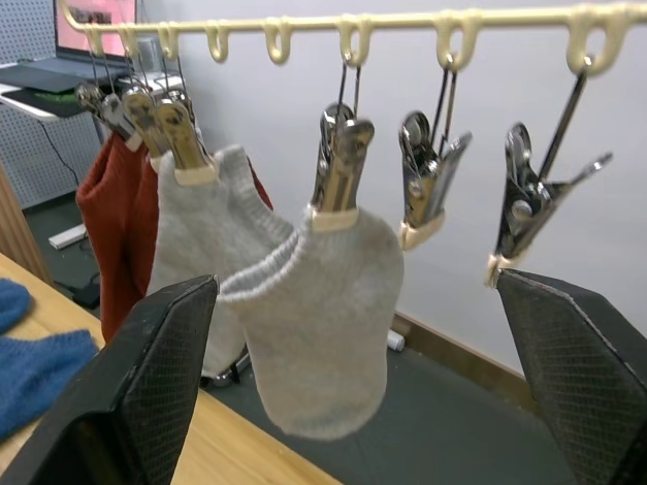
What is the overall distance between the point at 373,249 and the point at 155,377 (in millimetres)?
128

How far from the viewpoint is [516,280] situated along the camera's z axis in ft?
0.313

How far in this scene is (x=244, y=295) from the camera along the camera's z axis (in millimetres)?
189

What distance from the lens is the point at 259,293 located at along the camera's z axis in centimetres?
18.6

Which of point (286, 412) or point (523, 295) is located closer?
point (523, 295)

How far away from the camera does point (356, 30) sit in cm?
15.2

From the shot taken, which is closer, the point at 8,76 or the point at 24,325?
the point at 24,325

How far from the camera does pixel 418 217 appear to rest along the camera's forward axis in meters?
0.150

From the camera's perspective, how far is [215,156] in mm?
236

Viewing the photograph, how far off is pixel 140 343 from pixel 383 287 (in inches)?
5.47

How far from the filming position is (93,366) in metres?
0.064

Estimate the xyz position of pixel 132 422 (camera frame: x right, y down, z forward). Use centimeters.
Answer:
(-2.9, 2.7, 6.0)

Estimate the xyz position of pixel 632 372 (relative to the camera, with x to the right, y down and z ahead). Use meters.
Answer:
(0.047, 0.020, 0.060)

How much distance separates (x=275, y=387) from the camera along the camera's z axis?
8.86 inches

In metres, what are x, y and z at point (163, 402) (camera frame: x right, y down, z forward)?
(-0.028, 0.028, 0.070)

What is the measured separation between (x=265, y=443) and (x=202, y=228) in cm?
16.3

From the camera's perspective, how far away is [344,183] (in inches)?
6.25

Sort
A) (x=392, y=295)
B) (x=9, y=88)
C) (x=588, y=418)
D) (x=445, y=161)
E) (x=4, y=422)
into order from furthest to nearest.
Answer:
(x=9, y=88), (x=4, y=422), (x=392, y=295), (x=445, y=161), (x=588, y=418)

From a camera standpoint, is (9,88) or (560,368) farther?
(9,88)

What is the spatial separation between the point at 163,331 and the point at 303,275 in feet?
0.362

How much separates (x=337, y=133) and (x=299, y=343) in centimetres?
11.0

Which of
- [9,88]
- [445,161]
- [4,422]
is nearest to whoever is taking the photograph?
[445,161]

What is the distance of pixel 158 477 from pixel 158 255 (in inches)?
8.00
